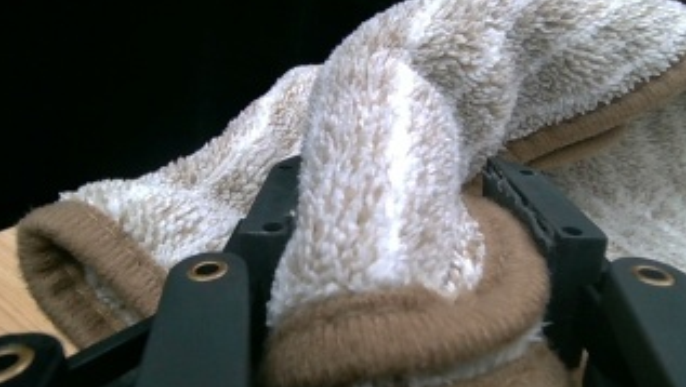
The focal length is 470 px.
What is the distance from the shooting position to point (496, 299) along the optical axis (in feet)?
0.234

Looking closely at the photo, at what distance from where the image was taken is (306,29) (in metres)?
1.476

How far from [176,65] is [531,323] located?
4.303 feet

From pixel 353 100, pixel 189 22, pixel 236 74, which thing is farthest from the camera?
pixel 236 74

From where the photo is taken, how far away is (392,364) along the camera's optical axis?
2.47 inches

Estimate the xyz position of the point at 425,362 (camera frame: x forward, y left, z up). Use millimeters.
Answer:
(63, -11, -23)

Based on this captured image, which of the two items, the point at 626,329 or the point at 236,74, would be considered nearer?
the point at 626,329

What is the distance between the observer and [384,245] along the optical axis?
7.2 cm

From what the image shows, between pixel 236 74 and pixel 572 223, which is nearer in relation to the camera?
pixel 572 223

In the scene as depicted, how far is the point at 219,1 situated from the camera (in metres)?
1.262

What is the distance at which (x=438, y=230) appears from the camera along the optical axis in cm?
7.6

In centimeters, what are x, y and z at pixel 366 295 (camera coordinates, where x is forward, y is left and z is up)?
(6.8, -0.4, -1.5)

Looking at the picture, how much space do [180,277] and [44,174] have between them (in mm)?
1208

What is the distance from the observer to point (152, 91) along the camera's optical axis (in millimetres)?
1221

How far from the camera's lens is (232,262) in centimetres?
7.5

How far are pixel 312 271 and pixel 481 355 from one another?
27 mm

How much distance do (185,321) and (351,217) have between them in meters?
0.028
